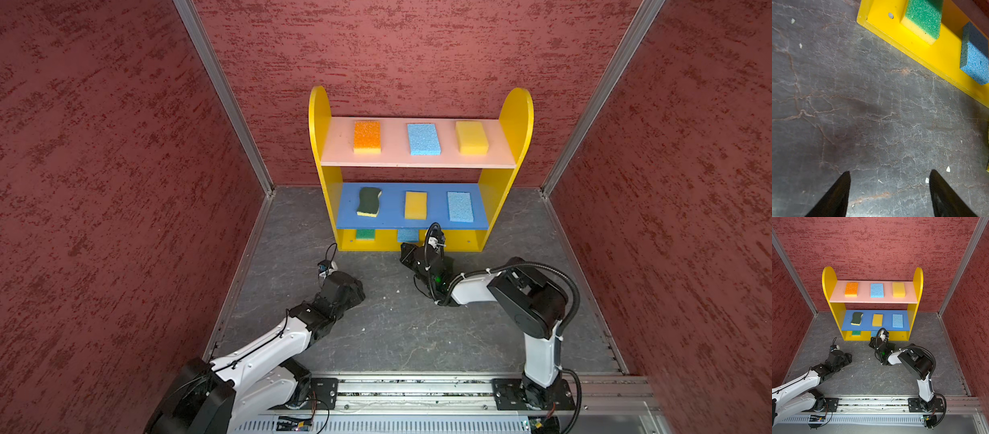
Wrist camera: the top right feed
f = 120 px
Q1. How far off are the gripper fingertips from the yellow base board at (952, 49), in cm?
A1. Approx. 26.6 cm

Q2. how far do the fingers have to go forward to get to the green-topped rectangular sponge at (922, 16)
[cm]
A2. Approx. 17.7 cm

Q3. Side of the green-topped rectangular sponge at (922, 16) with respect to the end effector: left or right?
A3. Right

